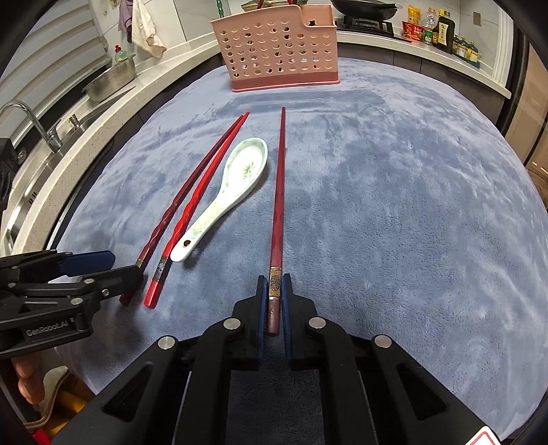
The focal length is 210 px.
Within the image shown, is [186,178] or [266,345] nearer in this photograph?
[266,345]

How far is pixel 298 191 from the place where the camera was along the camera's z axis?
0.522 ft

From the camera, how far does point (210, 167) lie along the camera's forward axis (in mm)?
187

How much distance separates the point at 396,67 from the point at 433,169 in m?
0.43

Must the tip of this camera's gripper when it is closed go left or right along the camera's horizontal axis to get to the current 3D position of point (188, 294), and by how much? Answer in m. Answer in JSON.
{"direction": "left", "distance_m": 0.060}

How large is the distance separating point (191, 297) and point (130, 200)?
0.465 feet

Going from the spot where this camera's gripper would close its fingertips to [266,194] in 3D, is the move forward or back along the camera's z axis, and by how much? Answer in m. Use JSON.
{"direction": "forward", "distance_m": 0.033}

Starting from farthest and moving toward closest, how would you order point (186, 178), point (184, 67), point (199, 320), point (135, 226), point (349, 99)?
point (184, 67) > point (349, 99) > point (186, 178) > point (135, 226) > point (199, 320)

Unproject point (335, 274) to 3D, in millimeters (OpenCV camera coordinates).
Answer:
(36, 27, 122)

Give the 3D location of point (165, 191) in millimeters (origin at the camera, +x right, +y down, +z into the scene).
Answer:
(-108, -38, 186)

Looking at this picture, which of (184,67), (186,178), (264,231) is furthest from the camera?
(184,67)

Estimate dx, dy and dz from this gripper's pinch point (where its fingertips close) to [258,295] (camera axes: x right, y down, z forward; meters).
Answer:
(-0.009, -0.005, -0.029)

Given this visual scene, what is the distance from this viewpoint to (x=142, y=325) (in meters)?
0.12

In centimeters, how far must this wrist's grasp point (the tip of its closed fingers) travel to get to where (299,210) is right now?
5.7

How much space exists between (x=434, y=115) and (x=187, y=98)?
1.414 ft

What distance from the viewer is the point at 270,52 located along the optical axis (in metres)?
0.24

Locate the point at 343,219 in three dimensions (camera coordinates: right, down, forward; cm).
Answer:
(4.7, -0.7, 14.1)

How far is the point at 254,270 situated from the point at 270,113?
0.646ft

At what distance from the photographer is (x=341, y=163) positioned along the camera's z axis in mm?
169

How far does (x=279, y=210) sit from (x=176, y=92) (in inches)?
22.38

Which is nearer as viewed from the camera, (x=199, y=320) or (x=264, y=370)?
(x=264, y=370)

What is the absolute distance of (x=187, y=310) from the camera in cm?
12.3

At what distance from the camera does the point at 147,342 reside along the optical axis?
11.2 cm

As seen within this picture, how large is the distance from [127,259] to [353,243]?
0.18m

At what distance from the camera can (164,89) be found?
41.8 centimetres

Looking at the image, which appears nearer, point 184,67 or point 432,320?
point 432,320

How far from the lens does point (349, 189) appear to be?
15.3 centimetres
